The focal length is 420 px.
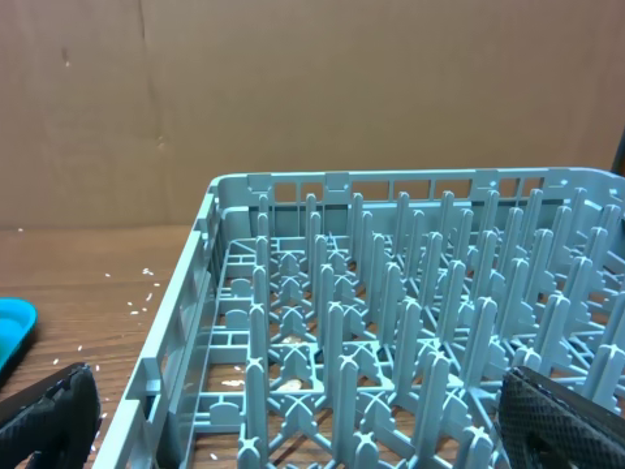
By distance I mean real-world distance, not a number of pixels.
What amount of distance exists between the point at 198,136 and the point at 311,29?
202 mm

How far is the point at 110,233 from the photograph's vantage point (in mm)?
594

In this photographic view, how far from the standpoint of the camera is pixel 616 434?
0.065 m

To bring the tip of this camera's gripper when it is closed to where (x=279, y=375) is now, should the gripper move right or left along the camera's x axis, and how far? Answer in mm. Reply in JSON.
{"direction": "left", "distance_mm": 24}

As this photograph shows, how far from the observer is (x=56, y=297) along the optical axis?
1.460ft

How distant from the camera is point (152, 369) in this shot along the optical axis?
211mm

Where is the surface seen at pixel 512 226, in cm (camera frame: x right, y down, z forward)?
(21.3, -0.9, 45.8)

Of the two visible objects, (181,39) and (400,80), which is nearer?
(181,39)

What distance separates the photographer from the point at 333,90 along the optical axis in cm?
56.1

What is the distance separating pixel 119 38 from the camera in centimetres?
50.8

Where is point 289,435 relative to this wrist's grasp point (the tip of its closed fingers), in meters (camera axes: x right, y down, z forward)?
(-0.012, 0.101, 0.189)

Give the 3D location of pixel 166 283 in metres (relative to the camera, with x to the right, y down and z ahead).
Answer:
(-0.167, 0.056, 0.475)

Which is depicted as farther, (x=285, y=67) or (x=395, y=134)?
(x=395, y=134)

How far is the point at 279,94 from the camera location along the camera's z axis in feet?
1.826

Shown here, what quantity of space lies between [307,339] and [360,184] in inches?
8.90

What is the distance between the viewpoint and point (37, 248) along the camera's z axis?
0.550 metres

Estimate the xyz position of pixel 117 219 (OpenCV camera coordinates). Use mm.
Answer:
(-288, -22, 614)

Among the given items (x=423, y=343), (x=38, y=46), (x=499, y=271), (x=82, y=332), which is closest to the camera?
(x=423, y=343)

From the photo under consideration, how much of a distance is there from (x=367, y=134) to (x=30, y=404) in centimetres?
56.2

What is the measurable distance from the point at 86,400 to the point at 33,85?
578mm

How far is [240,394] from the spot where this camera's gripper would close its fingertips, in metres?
0.228

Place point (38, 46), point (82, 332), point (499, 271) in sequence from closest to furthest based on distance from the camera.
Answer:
point (82, 332) → point (499, 271) → point (38, 46)

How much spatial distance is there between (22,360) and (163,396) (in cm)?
22.7

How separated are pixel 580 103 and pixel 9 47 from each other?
0.756 meters

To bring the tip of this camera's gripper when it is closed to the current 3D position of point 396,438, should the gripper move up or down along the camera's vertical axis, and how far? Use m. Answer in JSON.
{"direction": "down", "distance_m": 0.098}

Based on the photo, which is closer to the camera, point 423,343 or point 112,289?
point 423,343

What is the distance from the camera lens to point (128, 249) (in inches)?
21.58
